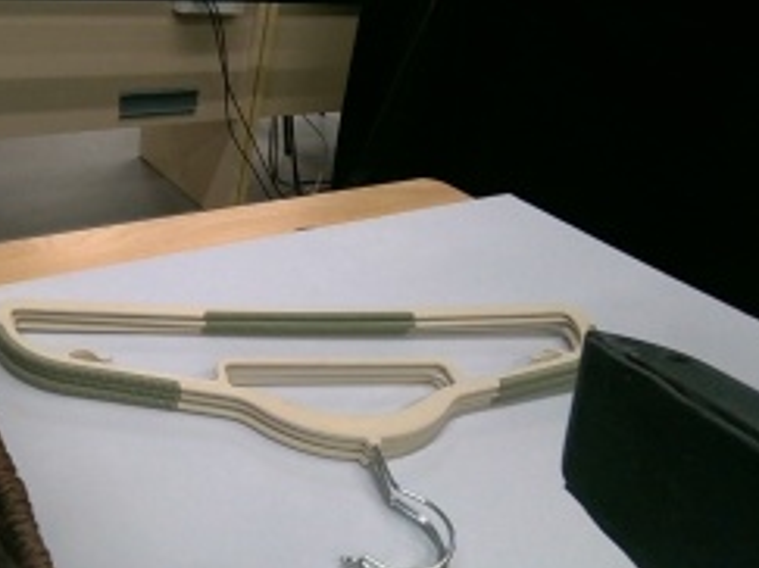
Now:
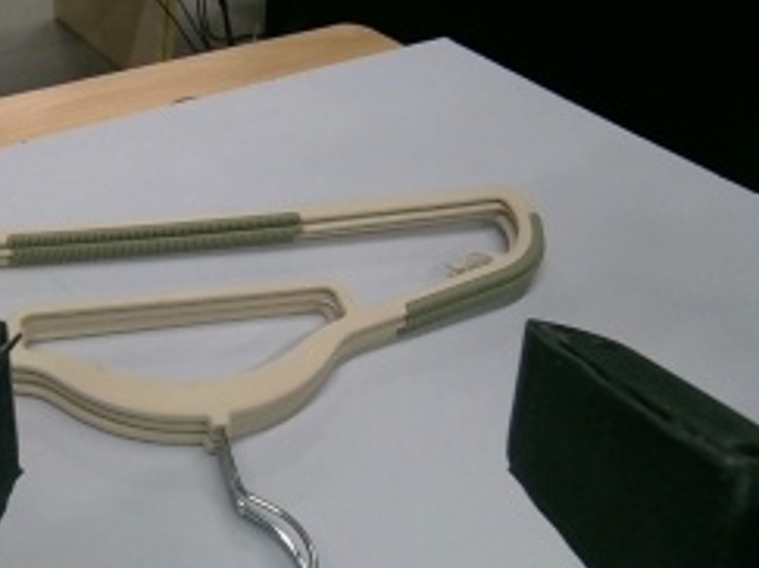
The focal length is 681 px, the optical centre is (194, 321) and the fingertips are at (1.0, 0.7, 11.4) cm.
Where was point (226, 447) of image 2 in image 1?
[379, 460]
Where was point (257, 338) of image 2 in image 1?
[388, 396]
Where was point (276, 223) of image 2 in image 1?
[396, 318]
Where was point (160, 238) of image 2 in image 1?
[312, 322]
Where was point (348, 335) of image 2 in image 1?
[457, 397]
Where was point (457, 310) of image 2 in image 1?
[536, 389]
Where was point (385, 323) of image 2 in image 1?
[484, 391]
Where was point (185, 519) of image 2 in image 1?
[353, 505]
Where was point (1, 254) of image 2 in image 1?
[198, 324]
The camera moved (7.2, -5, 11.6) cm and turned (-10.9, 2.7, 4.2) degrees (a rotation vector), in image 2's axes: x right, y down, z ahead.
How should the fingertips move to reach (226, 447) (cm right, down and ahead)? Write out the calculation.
In image 1: (379, 460)
Lens distortion: small
Without the rotation = (379, 460) rotated by (10.9, -2.7, -4.2) degrees = (347, 316)
Shift in y = 316 - 447 = -131 px
Pixels from centre = 316 - 321 = -5 px
Depth = (focal length × move down - pixels from centre × move ahead) / shift = (681 × (-5) - (-5) × 11.6) / (-131) = (-3405 - (-58)) / (-131) = -3347 / (-131) = 25.5 cm
Right of the camera = (x - centre x) × depth / focal length = (226 - 194) × 25.5 / 681 = 1.2 cm
Down from the camera = (y - centre y) × depth / focal length = (447 - 321) × 25.5 / 681 = 4.7 cm
From the fingertips = (right, down, depth) - fingertips = (1.2, 4.7, 25.5) - (1.0, 0.7, 11.4) = (0.2, 4.0, 14.1) cm
Between the fingers? no
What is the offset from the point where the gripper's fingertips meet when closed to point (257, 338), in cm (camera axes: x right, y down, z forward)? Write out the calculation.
In image 1: (388, 396)
Lens distortion: small
Without the rotation = (388, 396) rotated by (10.9, -2.7, -4.2) degrees = (354, 253)
Shift in x = 354 - 257 = 97 px
Pixels from centre = 354 - 194 = 160 px
Depth = (focal length × move right - pixels from centre × move ahead) / shift = (681 × 7.2 - 160 × 11.6) / 97 = (4903.2 - 1856) / 97 = 3047.2 / 97 = 31.4 cm
Right of the camera = (x - centre x) × depth / focal length = (257 - 194) × 31.4 / 681 = 2.9 cm
Down from the camera = (y - centre y) × depth / focal length = (338 - 321) × 31.4 / 681 = 0.8 cm
From the fingertips = (right, down, depth) - fingertips = (2.9, 0.8, 31.4) - (1.0, 0.7, 11.4) = (1.9, 0.1, 20.0) cm
Between the fingers? no
